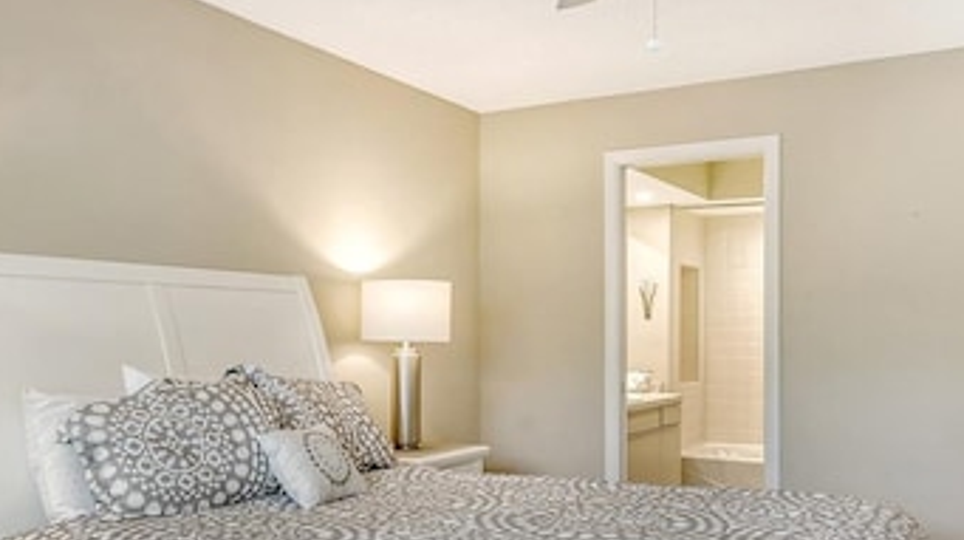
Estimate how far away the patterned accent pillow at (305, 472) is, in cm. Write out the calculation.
Endpoints: (281, 428), (328, 503)
Actual span ≈ 25.4 cm
Span in pixels = sqrt((328 - 281)^2 + (503 - 428)^2) = 89 px
Focal length ≈ 1000 px
Depth = focal length * actual span / span in pixels = 1000 * 25.4 / 89 = 285.4 cm
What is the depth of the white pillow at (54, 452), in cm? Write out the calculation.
Endpoints: (56, 393), (60, 521)
Actual span ≈ 34.4 cm
Span in pixels = sqrt((60 - 56)^2 + (521 - 393)^2) = 128 px
Depth = focal length * actual span / span in pixels = 1000 * 34.4 / 128 = 268.8 cm
